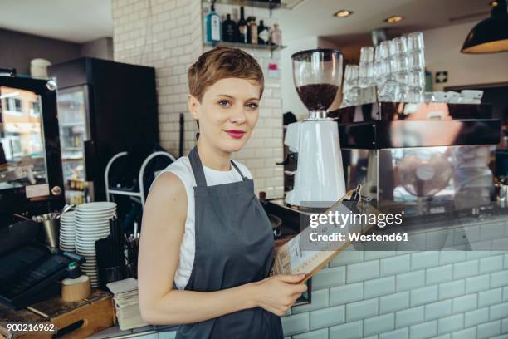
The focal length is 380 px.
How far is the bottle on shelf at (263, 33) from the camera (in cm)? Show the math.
Opposite edges: (262, 19), (264, 44)
Actual span ~ 23.5 cm
Span in pixels = sqrt((264 - 262)**2 + (44 - 19)**2) = 25 px
Distance from the camera = focal length * actual span / span in pixels = 380 * 23.5 / 25 = 357.2 cm
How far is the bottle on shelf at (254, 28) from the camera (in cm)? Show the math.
Opposite edges: (252, 16), (254, 44)
Actual span ~ 25.8 cm
Span in pixels = sqrt((254 - 252)**2 + (44 - 16)**2) = 28 px
Distance from the camera = focal length * actual span / span in pixels = 380 * 25.8 / 28 = 350.1 cm
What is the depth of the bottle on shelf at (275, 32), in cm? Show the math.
Opposite edges: (276, 22), (276, 45)
Actual span ~ 21.6 cm
Span in pixels = 45 - 22 = 23 px
Distance from the camera = focal length * actual span / span in pixels = 380 * 21.6 / 23 = 356.9 cm
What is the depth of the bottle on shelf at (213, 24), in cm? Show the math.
Opposite edges: (212, 0), (212, 43)
Actual span ~ 38.7 cm
Span in pixels = 43 - 0 = 43 px
Distance from the camera = focal length * actual span / span in pixels = 380 * 38.7 / 43 = 342.0 cm
